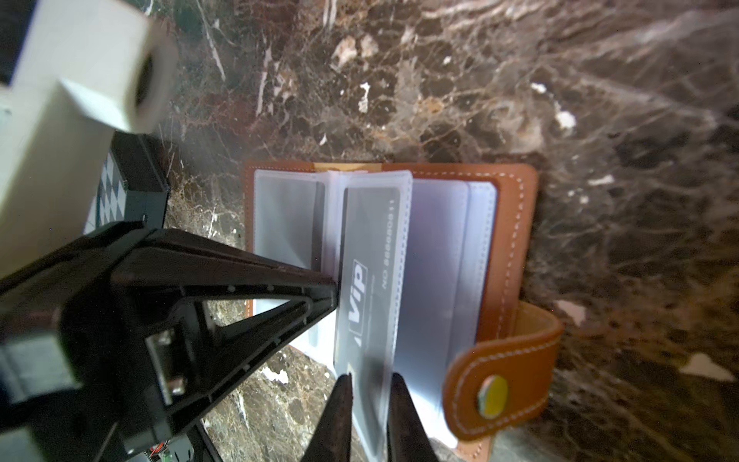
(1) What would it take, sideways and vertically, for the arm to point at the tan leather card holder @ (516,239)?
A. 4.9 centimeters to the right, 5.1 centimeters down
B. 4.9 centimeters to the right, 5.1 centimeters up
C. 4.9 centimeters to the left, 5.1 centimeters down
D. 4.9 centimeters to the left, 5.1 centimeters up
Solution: B. 4.9 centimeters to the right, 5.1 centimeters up
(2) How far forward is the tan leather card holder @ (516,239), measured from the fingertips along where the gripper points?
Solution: 1.1 centimeters.
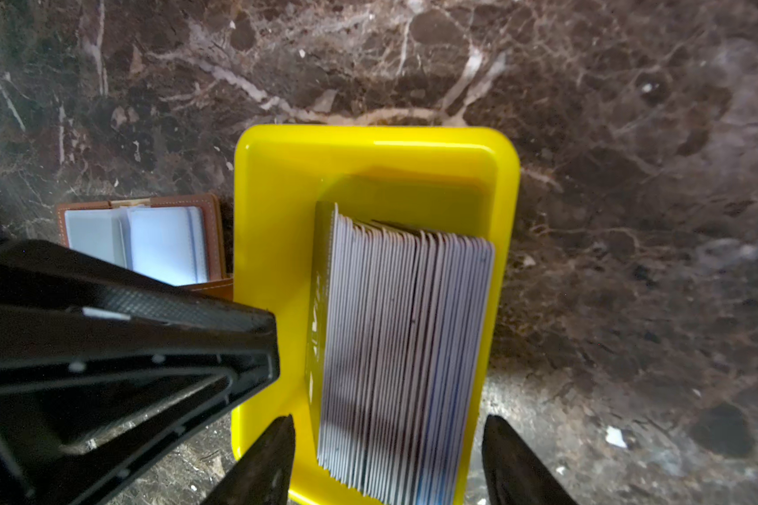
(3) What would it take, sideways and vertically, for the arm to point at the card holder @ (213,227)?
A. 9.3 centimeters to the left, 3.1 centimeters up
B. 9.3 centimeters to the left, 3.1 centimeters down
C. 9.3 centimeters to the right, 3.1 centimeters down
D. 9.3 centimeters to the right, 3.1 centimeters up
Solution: A. 9.3 centimeters to the left, 3.1 centimeters up
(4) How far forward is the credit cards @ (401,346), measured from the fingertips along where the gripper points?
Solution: 0.7 centimeters.
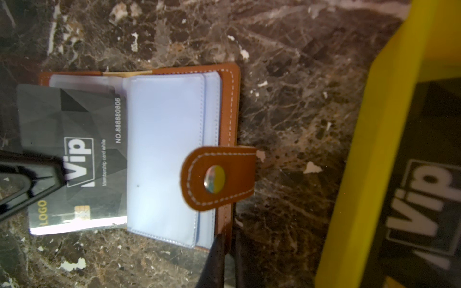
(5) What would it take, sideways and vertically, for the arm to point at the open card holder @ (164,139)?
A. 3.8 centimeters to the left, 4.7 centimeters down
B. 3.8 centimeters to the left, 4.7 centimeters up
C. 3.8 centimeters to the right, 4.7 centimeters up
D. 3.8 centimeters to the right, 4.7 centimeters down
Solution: B. 3.8 centimeters to the left, 4.7 centimeters up
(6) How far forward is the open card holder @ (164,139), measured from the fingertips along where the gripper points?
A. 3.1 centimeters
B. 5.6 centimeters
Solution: A. 3.1 centimeters
